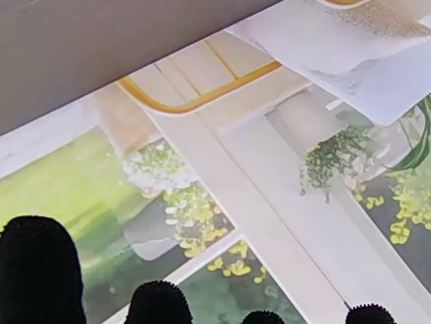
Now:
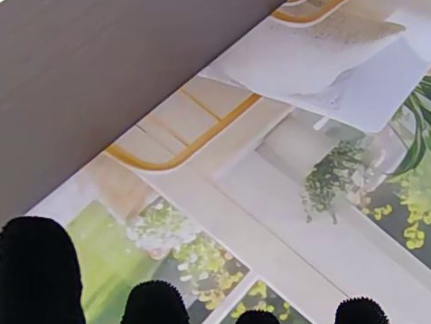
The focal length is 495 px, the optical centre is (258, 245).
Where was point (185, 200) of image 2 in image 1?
[186, 147]
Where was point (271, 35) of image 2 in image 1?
[304, 9]
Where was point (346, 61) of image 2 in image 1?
[371, 50]
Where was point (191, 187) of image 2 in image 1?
[195, 136]
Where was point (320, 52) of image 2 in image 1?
[348, 36]
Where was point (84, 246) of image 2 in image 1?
[78, 169]
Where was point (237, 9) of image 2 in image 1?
out of view
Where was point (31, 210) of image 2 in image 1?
[32, 122]
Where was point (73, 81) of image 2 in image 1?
out of view
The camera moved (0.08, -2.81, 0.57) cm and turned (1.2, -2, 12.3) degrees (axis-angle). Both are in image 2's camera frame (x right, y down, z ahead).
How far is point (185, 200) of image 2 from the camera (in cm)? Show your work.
Same point in image 1: (186, 147)
Lens distortion: small
Without the rotation = (186, 147) rotated by (-1.2, 2, -12.3) degrees = (186, 174)
Disparity in y = 174 - 200 = -26 px
Pixels from centre = 174 - 245 = -71 px
Depth = (focal length * move down - pixels from centre * move ahead) / disparity = (495 * (-2.81) - (-71) * 0.57) / (-26) = (-1390.95 - (-40.47)) / (-26) = -1350.48 / (-26) = 51.9 cm
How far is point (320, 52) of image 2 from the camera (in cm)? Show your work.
Same point in image 1: (348, 36)
Lens distortion: small
Without the rotation = (348, 36) rotated by (-1.2, 2, -12.3) degrees = (319, 31)
Disparity in y = 31 - 52 = -21 px
Pixels from centre = 31 - 245 = -214 px
Depth = (focal length * move down - pixels from centre * move ahead) / disparity = (495 * (-2.81) - (-214) * 0.57) / (-21) = (-1390.95 - (-121.98)) / (-21) = -1268.97 / (-21) = 60.4 cm
